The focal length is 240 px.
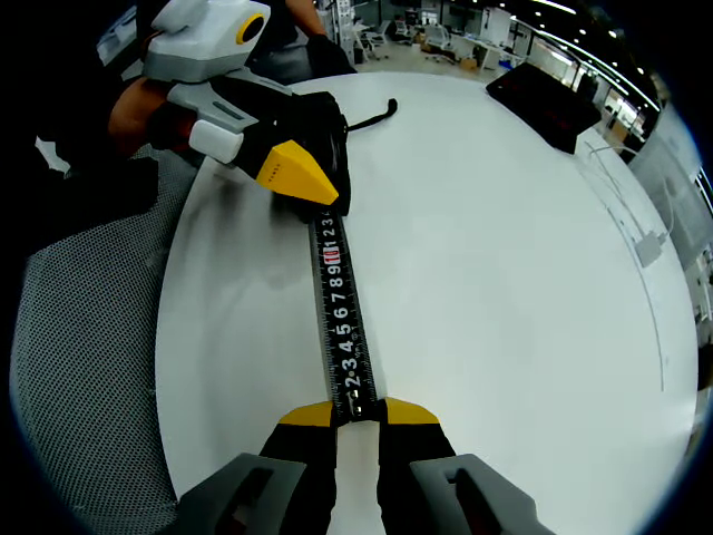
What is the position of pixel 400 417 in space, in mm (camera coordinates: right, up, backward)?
(17, -55, -84)

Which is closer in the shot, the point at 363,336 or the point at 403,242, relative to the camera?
the point at 363,336

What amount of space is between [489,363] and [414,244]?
10.0 cm

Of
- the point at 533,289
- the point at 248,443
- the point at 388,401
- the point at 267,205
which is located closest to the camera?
the point at 388,401

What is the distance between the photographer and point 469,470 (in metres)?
0.04

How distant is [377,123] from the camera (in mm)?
248

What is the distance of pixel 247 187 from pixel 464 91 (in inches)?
16.68

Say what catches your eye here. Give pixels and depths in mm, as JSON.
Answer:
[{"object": "blade", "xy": [340, 323], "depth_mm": 126}, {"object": "case", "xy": [302, 134], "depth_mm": 137}]

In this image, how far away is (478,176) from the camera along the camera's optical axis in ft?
0.64

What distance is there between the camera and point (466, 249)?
0.544ft

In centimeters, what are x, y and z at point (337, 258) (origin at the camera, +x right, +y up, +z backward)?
(-1.4, 1.5, -14.7)

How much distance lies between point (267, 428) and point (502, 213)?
0.25m

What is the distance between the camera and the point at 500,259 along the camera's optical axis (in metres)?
0.16

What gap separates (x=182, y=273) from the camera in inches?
6.89

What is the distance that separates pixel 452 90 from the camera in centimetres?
30.8

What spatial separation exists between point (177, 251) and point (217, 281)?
77 mm

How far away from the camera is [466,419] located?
0.12 metres

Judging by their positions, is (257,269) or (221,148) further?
(257,269)
